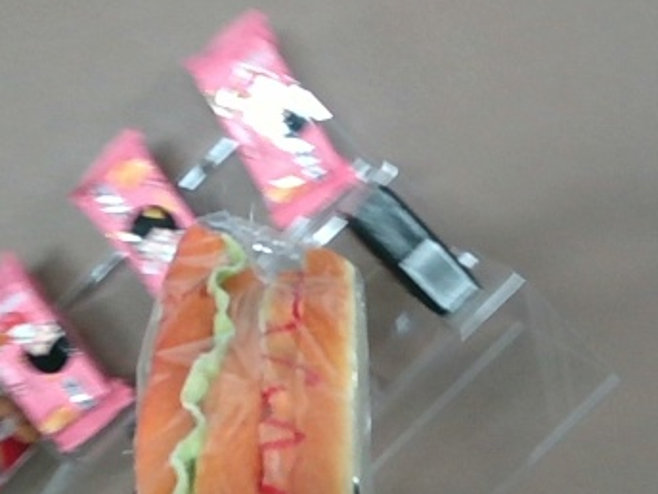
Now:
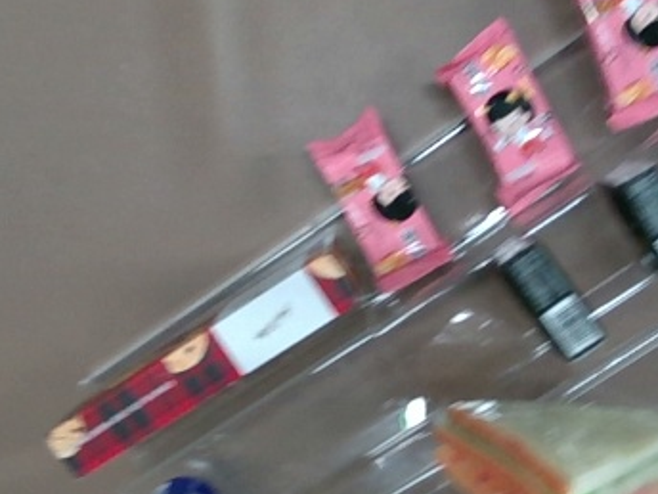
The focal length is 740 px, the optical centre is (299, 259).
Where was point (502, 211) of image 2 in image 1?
hidden
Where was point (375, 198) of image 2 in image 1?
[27, 350]
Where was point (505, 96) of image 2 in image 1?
[146, 215]
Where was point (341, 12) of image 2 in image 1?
out of view
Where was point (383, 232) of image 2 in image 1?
[43, 387]
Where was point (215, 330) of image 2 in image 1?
out of view
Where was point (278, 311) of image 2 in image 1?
out of view
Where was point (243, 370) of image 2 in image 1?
out of view
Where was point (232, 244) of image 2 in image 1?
out of view
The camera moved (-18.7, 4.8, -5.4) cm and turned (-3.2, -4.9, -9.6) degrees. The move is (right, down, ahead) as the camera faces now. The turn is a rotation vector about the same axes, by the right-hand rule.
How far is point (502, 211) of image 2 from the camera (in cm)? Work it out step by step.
In image 1: hidden, so can't triangulate
Estimated depth ≈ 57.4 cm
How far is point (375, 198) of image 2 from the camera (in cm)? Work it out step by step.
In image 1: (27, 350)
Lens distortion: small
Without the rotation = (27, 350) rotated by (3.2, 4.9, 9.6) degrees = (90, 267)
Parallax in x = 90 − 375 = -285 px
Pixels from centre = 90 − 299 = -209 px
Depth = (focal length × move right − pixels from centre × move ahead) ÷ parallax = (740 × (-18.7) − (-209) × (-5.4)) ÷ (-285) = (-13838 − 1128.6) ÷ (-285) = -14966.6 ÷ (-285) = 52.5 cm
